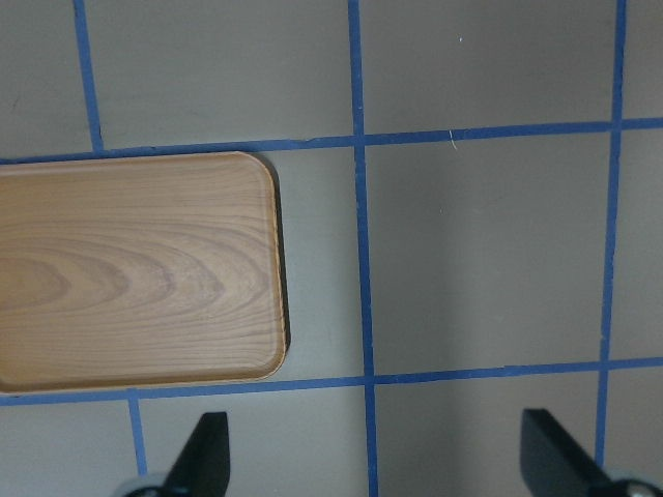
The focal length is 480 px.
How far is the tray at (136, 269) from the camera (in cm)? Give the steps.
True size ≈ 22.5 cm
Edge pixels: (133, 159), (145, 385)
Size in pixels = √((145 - 133)² + (385 - 159)²) = 226 px
Distance = focal length · true size / size in pixels = 480 · 22.5 / 226 = 47.8 cm
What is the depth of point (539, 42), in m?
0.433
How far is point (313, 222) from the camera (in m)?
0.459
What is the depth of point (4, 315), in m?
0.467
